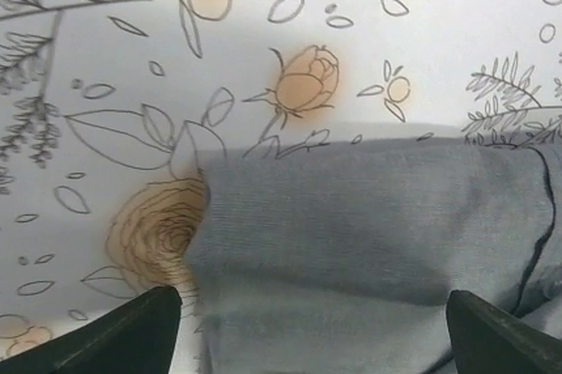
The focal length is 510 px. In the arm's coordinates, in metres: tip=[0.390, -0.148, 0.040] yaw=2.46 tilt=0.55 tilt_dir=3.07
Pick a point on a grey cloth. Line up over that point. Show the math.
Grey cloth: pixel (328, 259)
Where the gripper would land: (311, 300)
Gap right in the picture ≈ 0.006 m
Gap up in the picture ≈ 0.012 m
Picture right, in the arm's axes = (cos(yaw), sin(yaw)) = (cos(2.46), sin(2.46)) = (-0.777, 0.630)
Picture up, in the arm's axes = (-sin(yaw), cos(yaw)) = (-0.630, -0.777)
Move = gap right × picture right + gap up × picture up = 0.006 × (-0.777, 0.630) + 0.012 × (-0.630, -0.777) = (-0.012, -0.006) m
Target = tip + move = (0.390, -0.148) + (-0.012, -0.006) = (0.378, -0.154) m
Distance to move = √((-0.012)² + (-0.006)²) = 0.013 m
Already lined up (within 0.02 m)? 0.013 < 0.02, so yes
